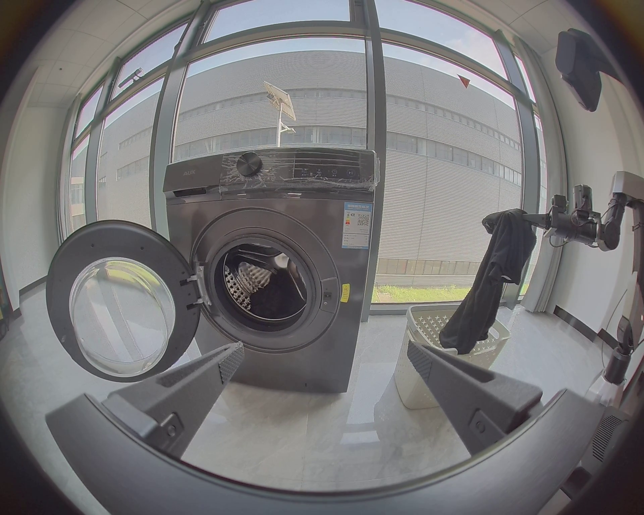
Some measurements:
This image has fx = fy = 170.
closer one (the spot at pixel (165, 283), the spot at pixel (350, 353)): The spot at pixel (165, 283)
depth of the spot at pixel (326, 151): 14.2 inches
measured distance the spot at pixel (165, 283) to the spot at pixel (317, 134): 40.9 inches
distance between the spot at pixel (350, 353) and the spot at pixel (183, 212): 25.8 inches
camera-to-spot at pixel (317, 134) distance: 35.6 inches
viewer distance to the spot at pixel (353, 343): 19.7 inches
